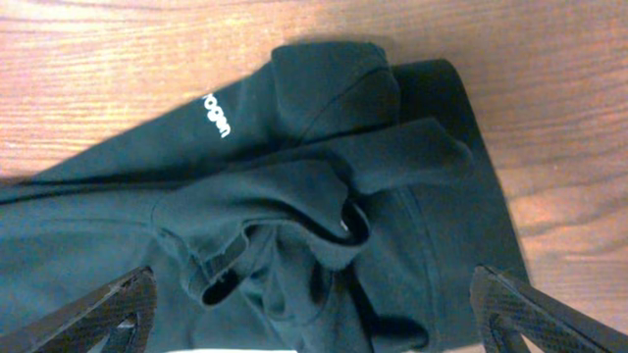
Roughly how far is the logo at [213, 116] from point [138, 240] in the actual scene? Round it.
12 cm
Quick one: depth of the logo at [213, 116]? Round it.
25 cm
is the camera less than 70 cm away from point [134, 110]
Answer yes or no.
Yes
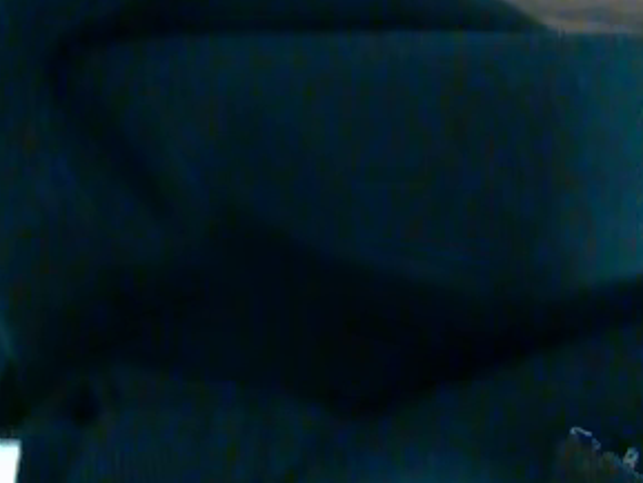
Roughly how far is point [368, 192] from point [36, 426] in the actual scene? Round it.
7 cm
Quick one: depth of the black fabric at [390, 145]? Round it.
12 cm
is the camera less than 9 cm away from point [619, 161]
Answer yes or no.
No
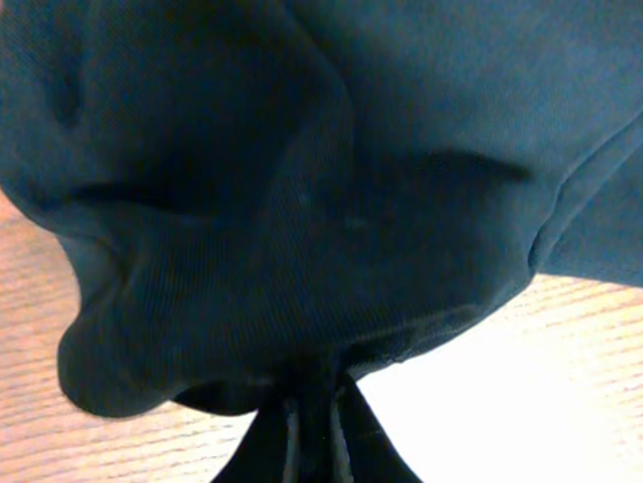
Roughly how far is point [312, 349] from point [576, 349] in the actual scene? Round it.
10 cm
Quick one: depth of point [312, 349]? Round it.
10 cm
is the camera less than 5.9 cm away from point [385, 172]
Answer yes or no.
No
